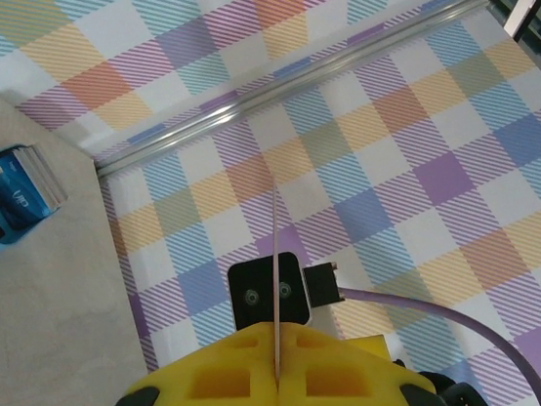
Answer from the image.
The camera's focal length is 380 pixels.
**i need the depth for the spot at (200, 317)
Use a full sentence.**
The distance from the camera to the spot at (200, 317) comes out to 30.0 inches.

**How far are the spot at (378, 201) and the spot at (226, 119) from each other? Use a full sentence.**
distance from the spot at (378, 201) to the spot at (226, 119) is roughly 14.9 inches

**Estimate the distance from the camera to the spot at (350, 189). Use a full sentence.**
The spot at (350, 189) lies at roughly 31.2 inches from the camera.

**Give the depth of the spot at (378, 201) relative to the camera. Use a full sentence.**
From where the picture was taken, the spot at (378, 201) is about 30.5 inches away.

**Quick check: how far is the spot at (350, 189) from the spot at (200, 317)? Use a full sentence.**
The spot at (200, 317) lies at a distance from the spot at (350, 189) of about 15.6 inches.

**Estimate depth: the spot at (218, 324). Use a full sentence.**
The estimated depth of the spot at (218, 324) from the camera is 29.6 inches.

